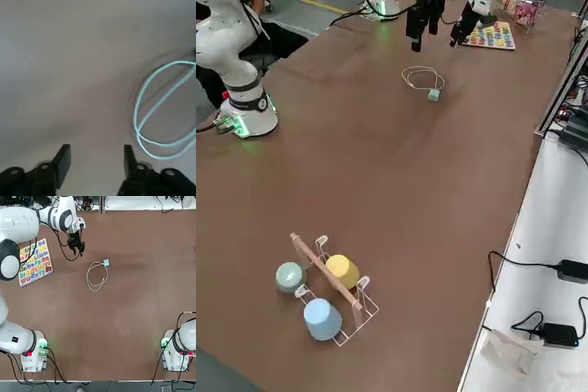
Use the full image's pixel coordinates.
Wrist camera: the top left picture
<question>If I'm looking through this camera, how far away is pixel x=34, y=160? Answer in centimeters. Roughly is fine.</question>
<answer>30cm</answer>
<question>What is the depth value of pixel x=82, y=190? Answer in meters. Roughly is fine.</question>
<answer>0.34m</answer>
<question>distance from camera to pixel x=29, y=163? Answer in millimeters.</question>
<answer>302mm</answer>
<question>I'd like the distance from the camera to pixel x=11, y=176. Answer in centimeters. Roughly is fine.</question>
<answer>10cm</answer>
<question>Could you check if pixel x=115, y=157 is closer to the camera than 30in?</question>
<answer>yes</answer>
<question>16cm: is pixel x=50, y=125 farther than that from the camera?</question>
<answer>yes</answer>
